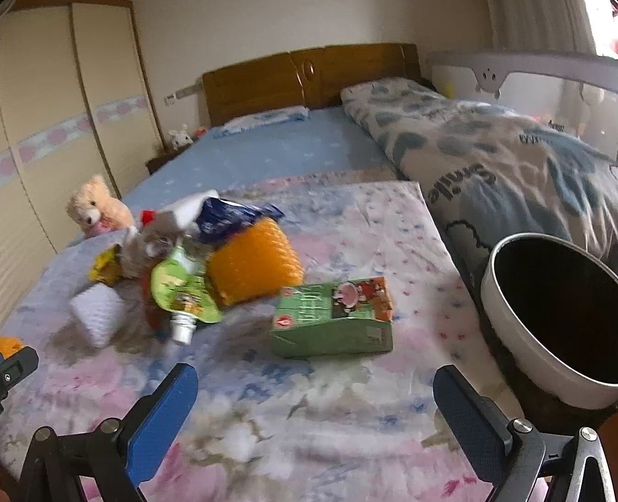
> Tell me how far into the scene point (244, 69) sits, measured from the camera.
Maybe 76.5in.
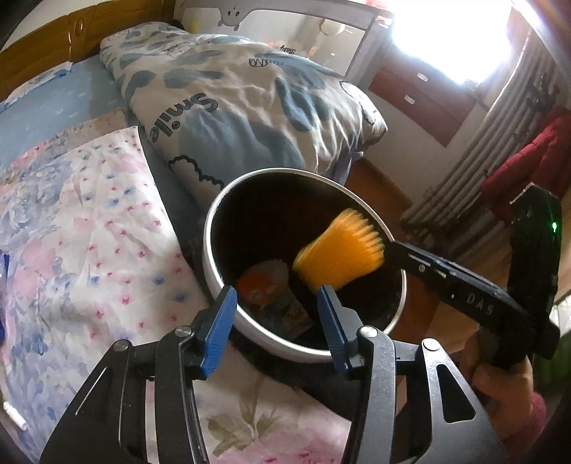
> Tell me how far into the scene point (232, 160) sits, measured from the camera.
Maybe 12.3in.
